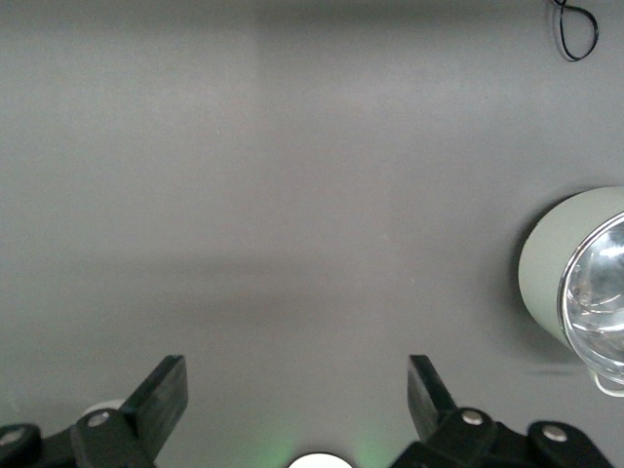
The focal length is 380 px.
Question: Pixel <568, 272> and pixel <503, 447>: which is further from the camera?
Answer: Pixel <568, 272>

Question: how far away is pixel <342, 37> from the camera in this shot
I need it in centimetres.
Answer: 54.1 cm

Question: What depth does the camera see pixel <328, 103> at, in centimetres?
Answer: 56.3 cm

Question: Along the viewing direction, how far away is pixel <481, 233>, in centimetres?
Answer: 59.2 cm

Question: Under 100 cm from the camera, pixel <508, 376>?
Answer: Yes

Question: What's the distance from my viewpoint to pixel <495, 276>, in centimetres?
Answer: 60.6 cm

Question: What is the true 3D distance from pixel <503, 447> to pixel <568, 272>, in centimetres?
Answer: 46.3 cm

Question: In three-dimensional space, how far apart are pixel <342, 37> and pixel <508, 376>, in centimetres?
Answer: 61.4 cm

